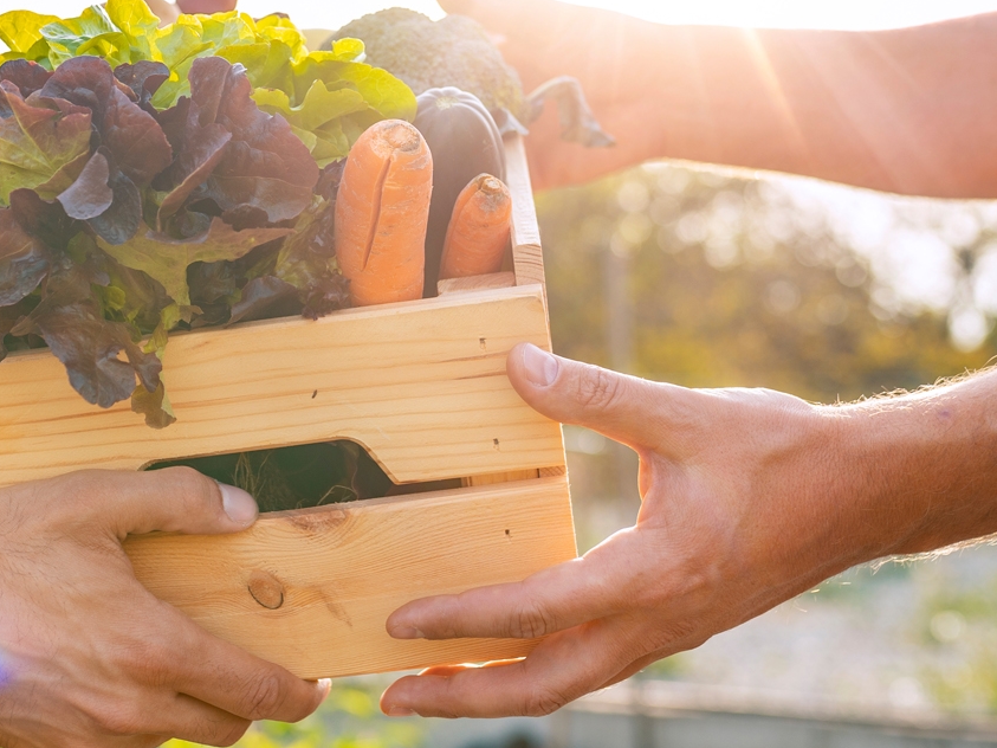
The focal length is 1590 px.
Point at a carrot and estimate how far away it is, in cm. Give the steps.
Location: (384, 212)
Opposite edges: (377, 301), (392, 121)
Apparent size = sqrt((392 - 377)**2 + (301 - 121)**2) = 181 px
True size ~ 6.9 cm
Depth = focal length * true size / apparent size = 1590 * 6.9 / 181 = 60.6 cm
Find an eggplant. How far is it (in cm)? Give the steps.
Location: (453, 160)
Opposite edges: (433, 294), (464, 91)
Apparent size = sqrt((464 - 433)**2 + (294 - 91)**2) = 205 px
True size ~ 8.6 cm
Depth = focal length * true size / apparent size = 1590 * 8.6 / 205 = 66.7 cm
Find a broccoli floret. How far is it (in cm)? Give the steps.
Location: (468, 69)
Opposite edges: (353, 21), (612, 139)
Apparent size = sqrt((612 - 353)**2 + (139 - 21)**2) = 285 px
True size ~ 13.5 cm
Depth = focal length * true size / apparent size = 1590 * 13.5 / 285 = 75.3 cm
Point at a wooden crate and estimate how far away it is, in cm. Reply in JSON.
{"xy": [303, 400], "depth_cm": 62.0}
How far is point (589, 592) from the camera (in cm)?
62.5
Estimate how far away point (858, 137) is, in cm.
99.4
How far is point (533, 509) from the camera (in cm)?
62.4
